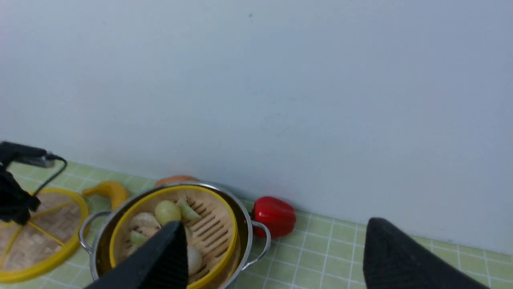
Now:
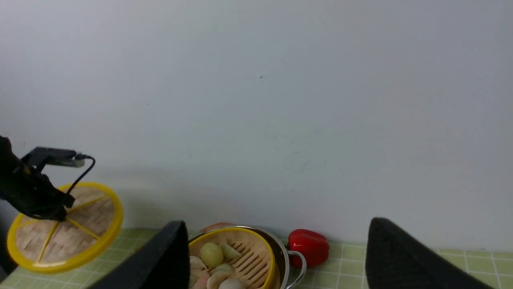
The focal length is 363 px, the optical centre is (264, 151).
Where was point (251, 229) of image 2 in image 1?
[215, 191]
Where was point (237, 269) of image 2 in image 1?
[195, 233]
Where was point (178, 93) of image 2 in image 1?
[145, 20]
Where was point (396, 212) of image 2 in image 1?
[373, 194]
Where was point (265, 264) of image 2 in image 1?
[226, 231]
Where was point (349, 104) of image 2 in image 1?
[352, 72]
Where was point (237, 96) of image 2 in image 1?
[220, 37]
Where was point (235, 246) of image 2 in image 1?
[194, 206]
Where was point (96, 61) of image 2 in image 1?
out of view
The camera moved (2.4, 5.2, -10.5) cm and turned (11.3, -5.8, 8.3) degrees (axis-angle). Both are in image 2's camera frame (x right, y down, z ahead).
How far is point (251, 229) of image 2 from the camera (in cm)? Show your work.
In image 1: (215, 191)
Lens distortion: small
Without the rotation = (215, 191) rotated by (-11.3, 5.8, -8.3) degrees = (263, 270)
Disparity in y = 270 - 229 = 41 px
Pixels from centre = 270 - 151 = 119 px
Depth = (focal length * move down - pixels from centre * move ahead) / disparity = (363 * 5.2 - 119 * (-10.5)) / 41 = (1887.6 - (-1249.5)) / 41 = 3137.1 / 41 = 76.5 cm
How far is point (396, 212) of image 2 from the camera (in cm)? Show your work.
In image 1: (373, 194)
Lens distortion: small
Without the rotation = (373, 194) rotated by (-11.3, 5.8, -8.3) degrees = (431, 252)
Disparity in y = 252 - 212 = 40 px
Pixels from centre = 252 - 151 = 101 px
Depth = (focal length * move down - pixels from centre * move ahead) / disparity = (363 * 5.2 - 101 * (-10.5)) / 40 = (1887.6 - (-1060.5)) / 40 = 2948.1 / 40 = 73.7 cm
